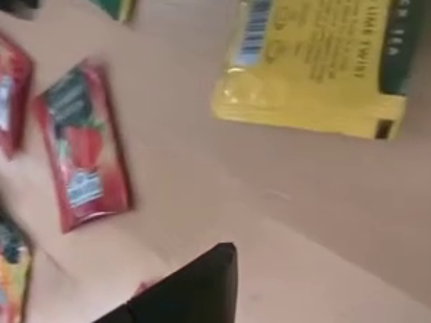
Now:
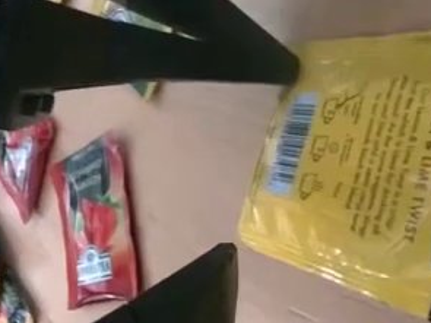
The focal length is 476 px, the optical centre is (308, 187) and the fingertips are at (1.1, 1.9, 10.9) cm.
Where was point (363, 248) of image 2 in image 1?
[320, 92]
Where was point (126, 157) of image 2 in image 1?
[105, 79]
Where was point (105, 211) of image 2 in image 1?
[90, 133]
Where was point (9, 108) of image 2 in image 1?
out of view
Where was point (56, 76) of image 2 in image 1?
out of view
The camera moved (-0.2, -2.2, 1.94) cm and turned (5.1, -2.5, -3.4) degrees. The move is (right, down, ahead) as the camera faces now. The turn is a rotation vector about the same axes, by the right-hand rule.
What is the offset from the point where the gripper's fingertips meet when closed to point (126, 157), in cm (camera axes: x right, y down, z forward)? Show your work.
Match in image 1: (105, 79)
Lens distortion: small
With the camera's turn undone = (105, 79) rotated by (-5.1, 2.5, 3.4) degrees = (138, 113)
Shift in y = 113 - 157 = -44 px
Pixels from centre = 113 - 187 = -74 px
Depth = (focal length * move down - pixels from centre * move ahead) / shift = (476 * (-2.2) - (-74) * 1.94) / (-44) = (-1047.2 - (-143.56)) / (-44) = -903.64 / (-44) = 20.5 cm
Right of the camera = (x - centre x) * depth / focal length = (126 - 308) * 20.5 / 476 = -7.8 cm
Down from the camera = (y - centre y) * depth / focal length = (157 - 187) * 20.5 / 476 = -1.3 cm
From the fingertips = (right, down, depth) - fingertips = (-7.8, -1.3, 20.5) - (1.1, 1.9, 10.9) = (-8.9, -3.2, 9.6) cm
Is that point where the fingertips would close? no
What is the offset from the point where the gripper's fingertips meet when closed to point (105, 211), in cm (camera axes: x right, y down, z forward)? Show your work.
Match in image 1: (90, 133)
Lens distortion: small
With the camera's turn undone = (90, 133) rotated by (-5.1, 2.5, 3.4) degrees = (118, 164)
Shift in y = 164 - 211 = -47 px
Pixels from centre = 164 - 187 = -23 px
Depth = (focal length * move down - pixels from centre * move ahead) / shift = (476 * (-2.2) - (-23) * 1.94) / (-47) = (-1047.2 - (-44.62)) / (-47) = -1002.58 / (-47) = 21.3 cm
Right of the camera = (x - centre x) * depth / focal length = (105 - 308) * 21.3 / 476 = -9.1 cm
Down from the camera = (y - centre y) * depth / focal length = (211 - 187) * 21.3 / 476 = 1.1 cm
From the fingertips = (right, down, depth) - fingertips = (-9.1, 1.1, 21.3) - (1.1, 1.9, 10.9) = (-10.2, -0.8, 10.4) cm
Is that point where the fingertips would close? no
